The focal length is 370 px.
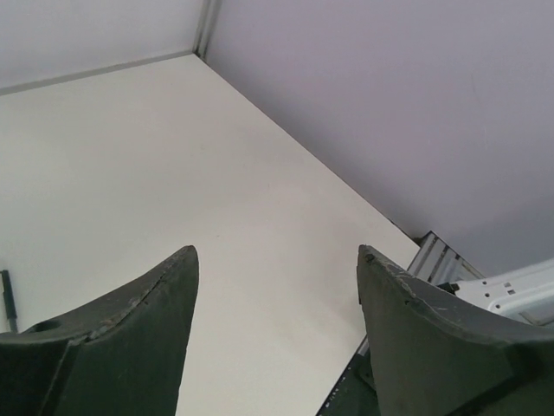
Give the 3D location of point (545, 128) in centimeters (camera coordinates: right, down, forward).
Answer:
(45.3, -13.3, 61.5)

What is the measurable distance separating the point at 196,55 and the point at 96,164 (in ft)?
1.619

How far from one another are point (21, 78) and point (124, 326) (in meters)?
0.760

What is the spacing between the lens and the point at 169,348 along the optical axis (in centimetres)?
10.7

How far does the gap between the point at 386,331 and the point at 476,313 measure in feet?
0.099

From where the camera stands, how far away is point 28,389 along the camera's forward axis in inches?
2.09

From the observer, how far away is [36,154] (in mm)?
580

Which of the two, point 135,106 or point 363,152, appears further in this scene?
point 363,152

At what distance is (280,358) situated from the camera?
0.521 meters

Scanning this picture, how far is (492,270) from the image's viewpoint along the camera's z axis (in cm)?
77.9

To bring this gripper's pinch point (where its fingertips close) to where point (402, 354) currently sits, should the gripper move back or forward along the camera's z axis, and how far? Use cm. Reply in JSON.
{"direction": "back", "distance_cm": 5.6}

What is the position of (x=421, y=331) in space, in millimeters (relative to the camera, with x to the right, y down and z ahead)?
(31, 27, 80)

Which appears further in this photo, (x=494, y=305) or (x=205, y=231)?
(x=205, y=231)

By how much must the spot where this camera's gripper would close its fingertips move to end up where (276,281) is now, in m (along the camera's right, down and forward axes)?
(-0.001, 0.100, 0.450)

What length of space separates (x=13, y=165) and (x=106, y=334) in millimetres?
610

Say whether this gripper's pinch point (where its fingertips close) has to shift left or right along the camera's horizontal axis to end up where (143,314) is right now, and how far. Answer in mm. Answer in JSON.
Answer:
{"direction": "left", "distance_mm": 32}

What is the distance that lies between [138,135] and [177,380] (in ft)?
2.089

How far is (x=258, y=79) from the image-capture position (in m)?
0.915

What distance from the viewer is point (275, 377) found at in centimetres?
50.3

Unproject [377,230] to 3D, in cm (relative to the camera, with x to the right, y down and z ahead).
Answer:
(20.9, 4.6, 76.9)

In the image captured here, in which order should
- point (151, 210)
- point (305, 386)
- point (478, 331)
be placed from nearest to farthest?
point (478, 331), point (305, 386), point (151, 210)

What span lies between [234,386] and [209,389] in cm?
3.2

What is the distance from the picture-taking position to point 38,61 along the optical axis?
2.172ft

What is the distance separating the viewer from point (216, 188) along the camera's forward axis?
26.53 inches

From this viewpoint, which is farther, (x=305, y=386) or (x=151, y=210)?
(x=151, y=210)

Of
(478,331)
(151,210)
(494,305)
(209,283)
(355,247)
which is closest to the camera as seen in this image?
(478,331)

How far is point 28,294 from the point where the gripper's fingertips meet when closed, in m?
0.438
